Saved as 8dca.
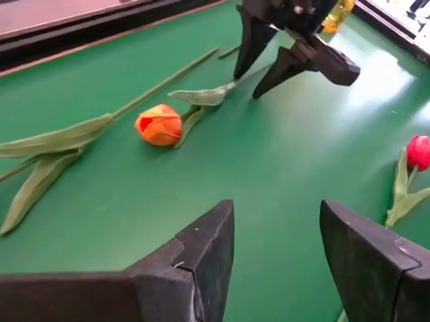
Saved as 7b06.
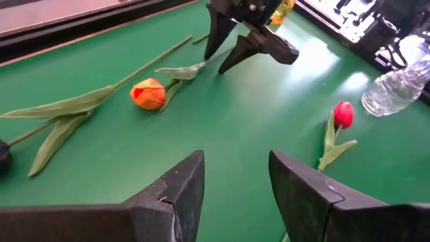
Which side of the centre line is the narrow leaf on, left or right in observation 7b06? left
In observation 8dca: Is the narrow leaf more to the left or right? left
